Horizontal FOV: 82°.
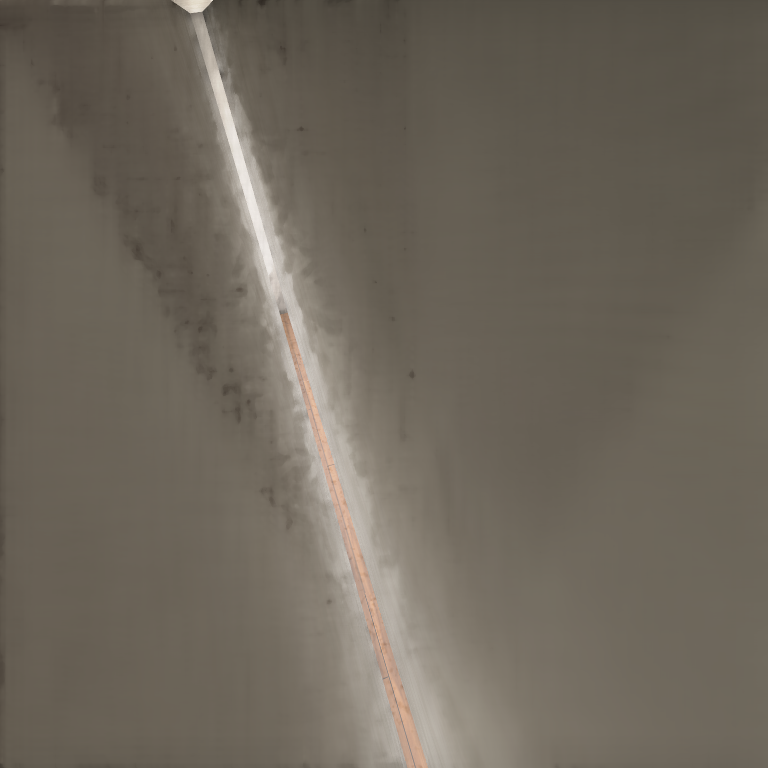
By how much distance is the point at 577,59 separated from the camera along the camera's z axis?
7.5 cm

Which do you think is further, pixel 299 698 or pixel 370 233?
pixel 370 233

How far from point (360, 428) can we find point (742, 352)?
57.9 centimetres

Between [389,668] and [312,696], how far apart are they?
9.224 ft

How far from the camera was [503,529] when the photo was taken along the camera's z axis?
0.576ft

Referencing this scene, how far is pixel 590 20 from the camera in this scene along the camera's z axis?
0.070 metres

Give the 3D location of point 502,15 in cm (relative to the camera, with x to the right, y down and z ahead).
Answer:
(2.4, -7.5, 9.0)

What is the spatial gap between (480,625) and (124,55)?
368mm

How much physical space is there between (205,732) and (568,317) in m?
0.120

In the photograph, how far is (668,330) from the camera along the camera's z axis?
0.073 meters

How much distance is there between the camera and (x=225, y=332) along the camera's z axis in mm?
303

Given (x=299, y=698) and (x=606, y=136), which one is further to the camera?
(x=299, y=698)

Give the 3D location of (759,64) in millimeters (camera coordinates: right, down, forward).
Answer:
(43, -36, 50)

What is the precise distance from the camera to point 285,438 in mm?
560

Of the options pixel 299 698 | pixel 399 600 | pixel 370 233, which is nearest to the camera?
pixel 299 698

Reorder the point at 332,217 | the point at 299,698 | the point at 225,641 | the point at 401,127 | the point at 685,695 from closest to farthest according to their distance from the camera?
the point at 685,695
the point at 225,641
the point at 401,127
the point at 299,698
the point at 332,217

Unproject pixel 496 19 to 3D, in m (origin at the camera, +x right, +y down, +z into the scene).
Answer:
(0.023, -0.076, 0.092)

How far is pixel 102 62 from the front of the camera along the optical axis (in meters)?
0.178

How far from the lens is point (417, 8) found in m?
0.124

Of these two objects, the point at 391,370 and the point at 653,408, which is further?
the point at 391,370

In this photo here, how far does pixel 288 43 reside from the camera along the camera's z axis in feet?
1.074

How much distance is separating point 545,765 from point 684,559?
7.80 inches

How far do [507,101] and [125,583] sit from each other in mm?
124
